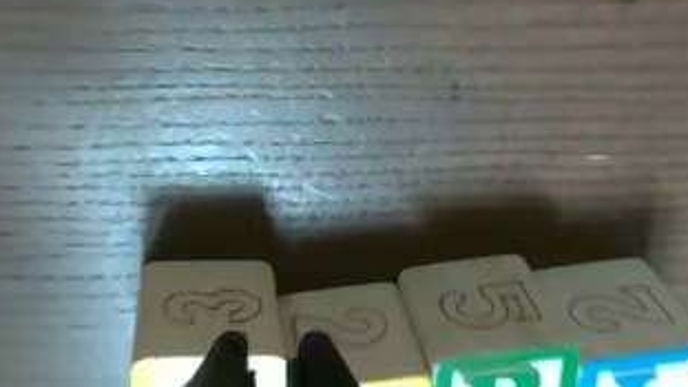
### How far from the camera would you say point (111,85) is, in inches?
5.4in.

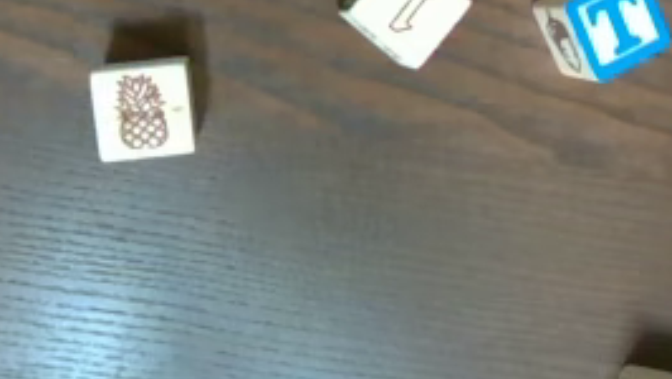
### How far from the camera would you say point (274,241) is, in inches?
12.1in.

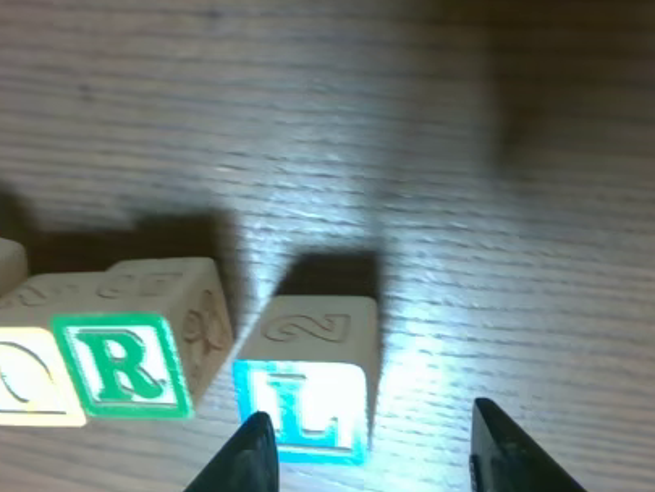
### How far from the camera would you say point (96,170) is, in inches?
5.5in.

